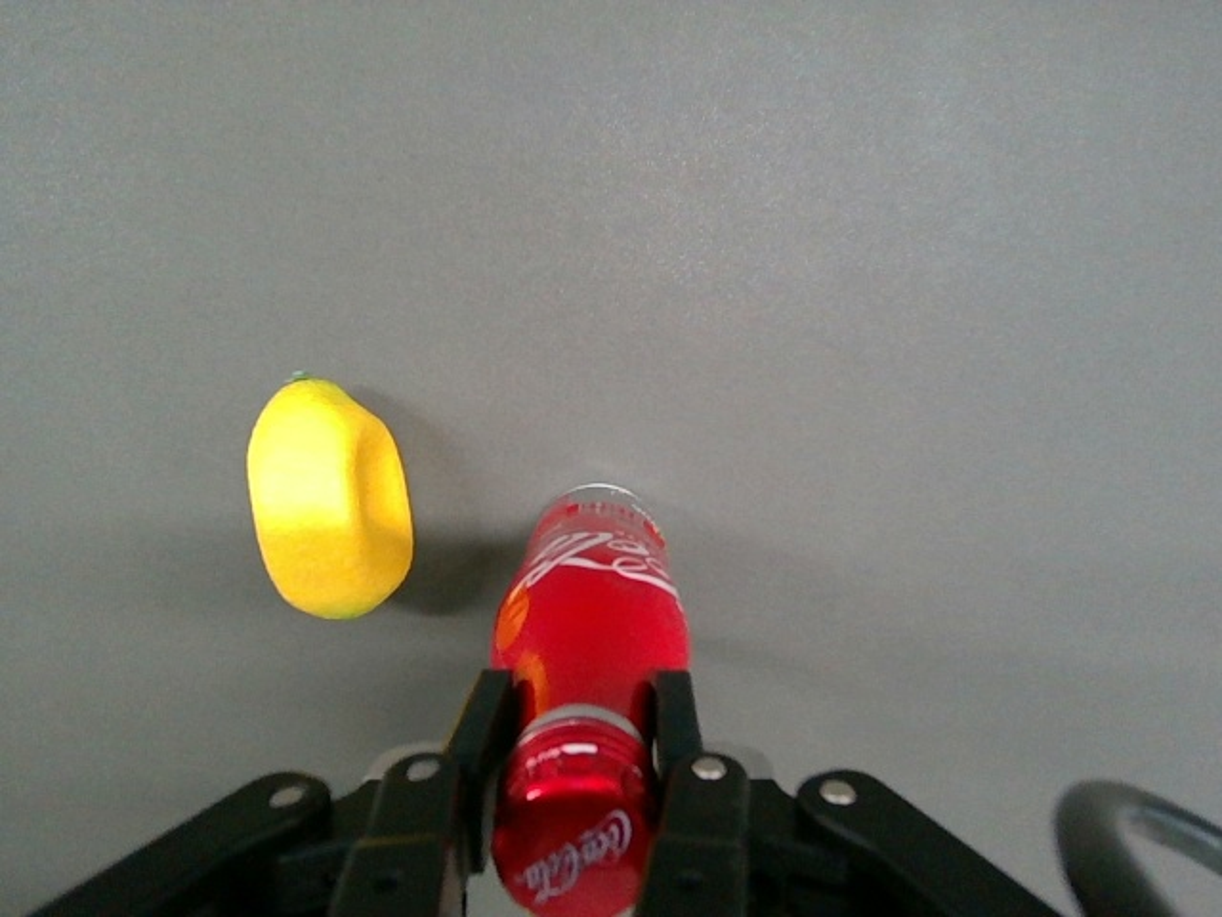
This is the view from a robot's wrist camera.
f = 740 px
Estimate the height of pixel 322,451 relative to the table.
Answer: 4.9 centimeters
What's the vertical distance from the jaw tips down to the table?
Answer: 13.6 centimeters
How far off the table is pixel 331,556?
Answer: 5.1 centimeters
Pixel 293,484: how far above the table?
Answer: 5.4 centimeters
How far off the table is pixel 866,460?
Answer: 0.0 centimeters
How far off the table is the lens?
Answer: 28.2 centimeters
